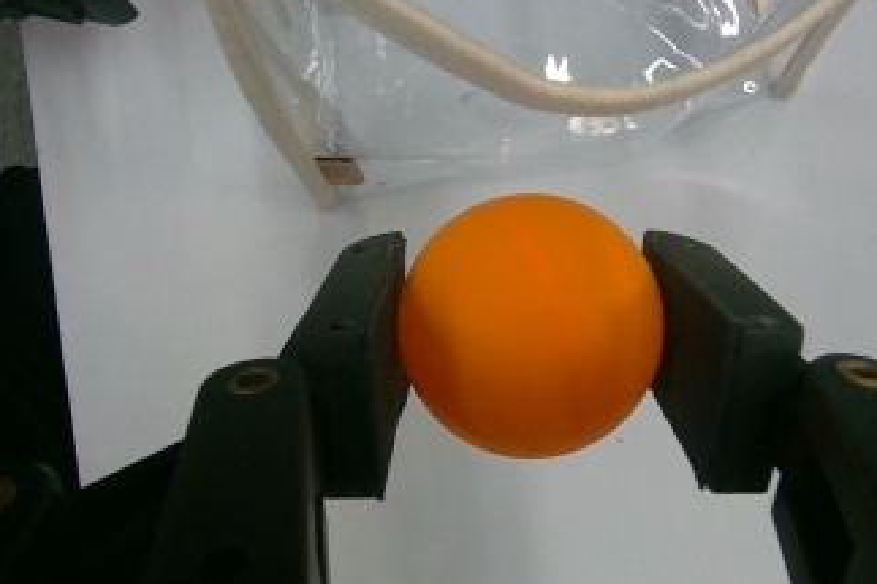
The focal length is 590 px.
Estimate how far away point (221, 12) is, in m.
0.162
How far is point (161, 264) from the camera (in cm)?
32.3
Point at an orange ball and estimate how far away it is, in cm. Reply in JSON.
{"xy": [528, 324], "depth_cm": 8.8}
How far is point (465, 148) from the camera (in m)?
0.311
